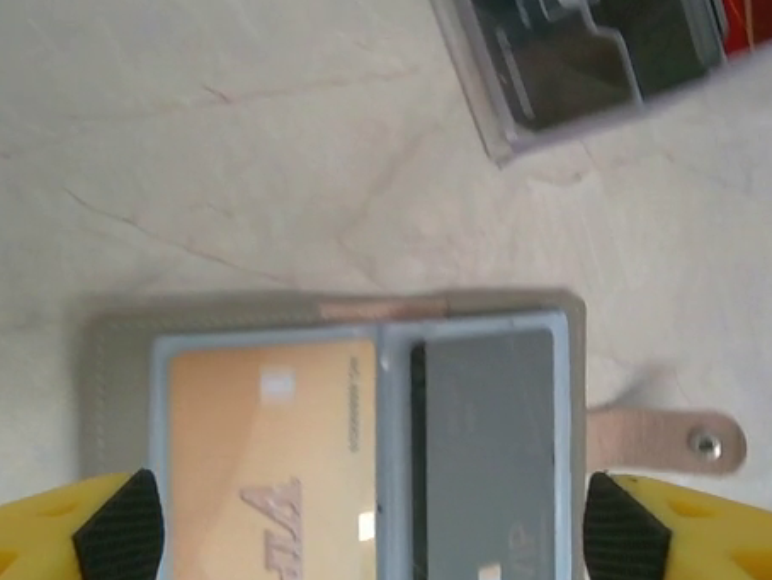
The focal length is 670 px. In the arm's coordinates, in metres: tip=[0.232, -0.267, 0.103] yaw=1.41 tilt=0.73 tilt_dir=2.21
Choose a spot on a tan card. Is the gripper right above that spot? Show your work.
Tan card: pixel (267, 494)
Going straight down, the gripper lands at: (199, 419)
Error right in the image: about 0.018 m
Error up in the image: about -0.020 m
Image right, in the arm's axes = (cos(yaw), sin(yaw)) = (cos(1.41), sin(1.41)) = (0.160, 0.987)
Image up, in the arm's axes = (-sin(yaw), cos(yaw)) = (-0.987, 0.160)
Move = error right * image right + error up * image up = 0.018 * (0.160, 0.987) + (-0.020) * (-0.987, 0.160) = (0.023, 0.015) m
Target = tip + move = (0.232, -0.267) + (0.023, 0.015) = (0.255, -0.252) m
Distance to move = sqrt(0.023^2 + 0.015^2) = 0.027 m
Lined up (within 0.02 m)? 0.027 >= 0.02, so no
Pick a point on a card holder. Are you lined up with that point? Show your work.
Card holder: pixel (124, 380)
Going straight down, the gripper lands at: (199, 419)
Error right in the image: about -0.016 m
Error up in the image: about 0.010 m
Image right, in the arm's axes = (cos(yaw), sin(yaw)) = (cos(1.41), sin(1.41)) = (0.160, 0.987)
Image up, in the arm's axes = (-sin(yaw), cos(yaw)) = (-0.987, 0.160)
Move = error right * image right + error up * image up = -0.016 * (0.160, 0.987) + 0.010 * (-0.987, 0.160) = (-0.012, -0.014) m
Target = tip + move = (0.232, -0.267) + (-0.012, -0.014) = (0.220, -0.281) m
Distance to move = sqrt((-0.012)^2 + (-0.014)^2) = 0.018 m
Lined up (within 0.02 m)? 0.018 < 0.02, so yes
